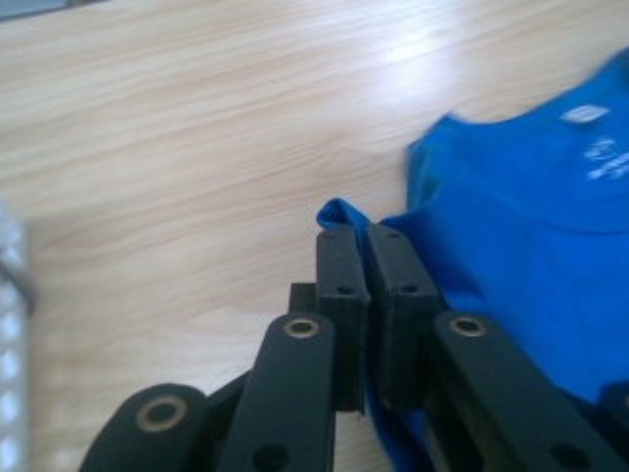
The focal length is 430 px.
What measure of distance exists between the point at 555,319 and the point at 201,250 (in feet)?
0.46

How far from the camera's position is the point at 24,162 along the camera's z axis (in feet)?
0.67

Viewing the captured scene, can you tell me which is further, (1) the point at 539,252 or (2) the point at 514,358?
(1) the point at 539,252

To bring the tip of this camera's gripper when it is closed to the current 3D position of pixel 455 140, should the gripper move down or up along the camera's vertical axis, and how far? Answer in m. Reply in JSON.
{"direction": "up", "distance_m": 0.051}

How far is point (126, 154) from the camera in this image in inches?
8.11

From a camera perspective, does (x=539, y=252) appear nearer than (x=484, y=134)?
Yes

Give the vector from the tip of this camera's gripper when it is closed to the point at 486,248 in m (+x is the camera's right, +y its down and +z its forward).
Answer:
(0.057, -0.001, 0.053)

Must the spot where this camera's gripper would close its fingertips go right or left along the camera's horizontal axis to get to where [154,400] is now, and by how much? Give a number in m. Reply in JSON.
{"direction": "left", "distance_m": 0.032}

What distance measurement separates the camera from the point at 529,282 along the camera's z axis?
0.16 meters

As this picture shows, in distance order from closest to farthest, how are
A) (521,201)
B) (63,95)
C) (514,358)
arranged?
1. (514,358)
2. (521,201)
3. (63,95)

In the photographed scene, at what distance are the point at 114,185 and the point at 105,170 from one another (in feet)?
0.04

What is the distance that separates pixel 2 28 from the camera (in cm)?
25.6

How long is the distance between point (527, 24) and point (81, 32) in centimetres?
27.1

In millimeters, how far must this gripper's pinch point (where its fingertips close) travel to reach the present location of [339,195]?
85

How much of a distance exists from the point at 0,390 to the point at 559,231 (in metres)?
0.21

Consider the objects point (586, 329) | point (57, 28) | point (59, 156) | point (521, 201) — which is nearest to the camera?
point (586, 329)

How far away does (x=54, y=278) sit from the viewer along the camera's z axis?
0.569 ft

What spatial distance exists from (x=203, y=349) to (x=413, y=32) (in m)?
0.21

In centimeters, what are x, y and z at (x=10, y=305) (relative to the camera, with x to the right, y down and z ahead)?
(-10.9, 2.5, 15.0)

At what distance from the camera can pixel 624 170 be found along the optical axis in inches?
7.50

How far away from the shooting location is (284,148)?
20.8 cm

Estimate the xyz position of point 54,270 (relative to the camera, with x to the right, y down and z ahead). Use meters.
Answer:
(-0.108, 0.014, 0.175)

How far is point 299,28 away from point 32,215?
7.01 inches

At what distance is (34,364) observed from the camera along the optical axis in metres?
0.15

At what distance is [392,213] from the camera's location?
0.619ft

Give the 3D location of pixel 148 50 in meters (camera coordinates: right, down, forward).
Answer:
(-0.097, -0.108, 0.246)
